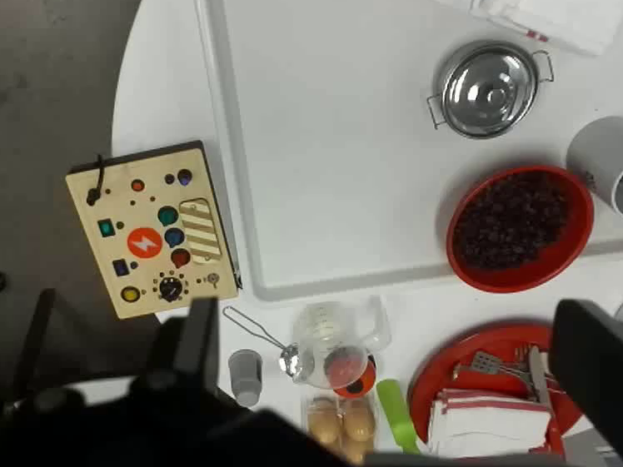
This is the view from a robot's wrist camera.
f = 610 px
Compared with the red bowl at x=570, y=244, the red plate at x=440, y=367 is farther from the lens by 0.111 m.
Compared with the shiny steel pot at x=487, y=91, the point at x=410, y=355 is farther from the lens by 0.205 m.
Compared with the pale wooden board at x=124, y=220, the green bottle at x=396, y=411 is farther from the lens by 0.127 m.
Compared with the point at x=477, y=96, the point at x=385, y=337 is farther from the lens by 0.176 m.
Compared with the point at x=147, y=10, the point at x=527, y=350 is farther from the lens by 0.252 m.
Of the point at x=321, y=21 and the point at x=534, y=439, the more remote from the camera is the point at x=534, y=439.
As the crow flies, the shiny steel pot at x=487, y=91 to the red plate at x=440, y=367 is 0.380 m.
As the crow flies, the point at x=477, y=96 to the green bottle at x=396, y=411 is 0.422 m.
